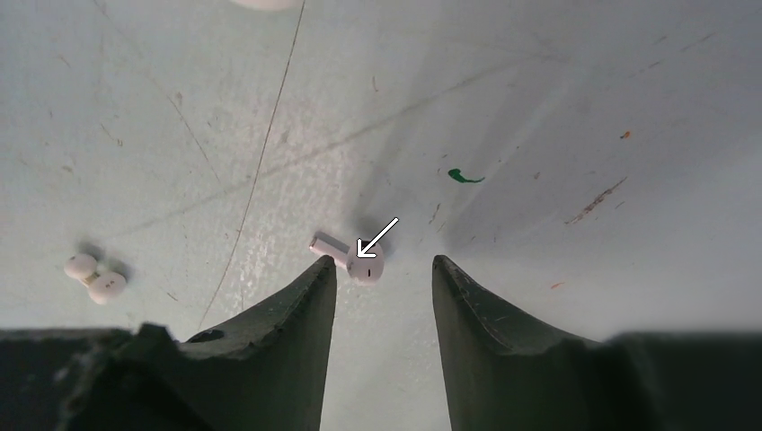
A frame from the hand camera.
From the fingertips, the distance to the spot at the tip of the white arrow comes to one centimetre.
